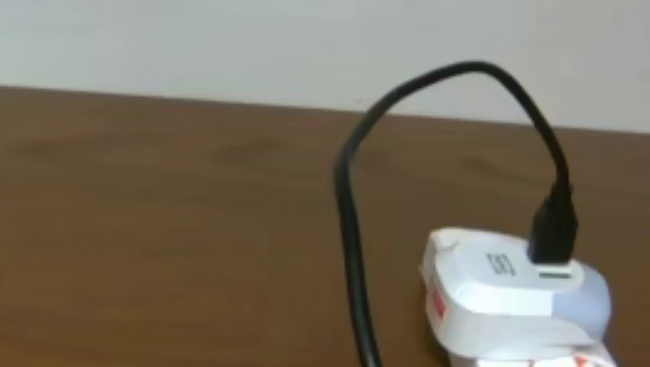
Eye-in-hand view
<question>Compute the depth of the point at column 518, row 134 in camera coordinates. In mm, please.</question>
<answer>~620 mm</answer>
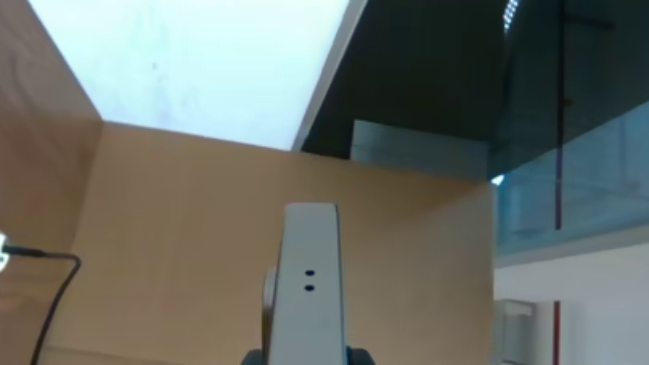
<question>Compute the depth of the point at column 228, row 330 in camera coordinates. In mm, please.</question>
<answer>~895 mm</answer>
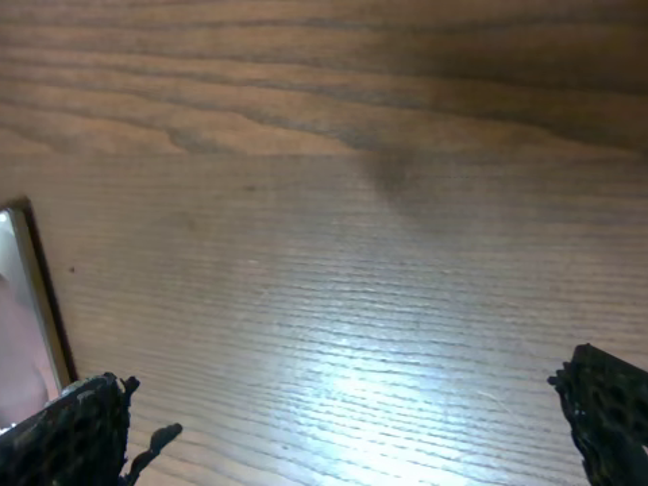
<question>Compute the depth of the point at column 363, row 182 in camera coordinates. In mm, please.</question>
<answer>~196 mm</answer>
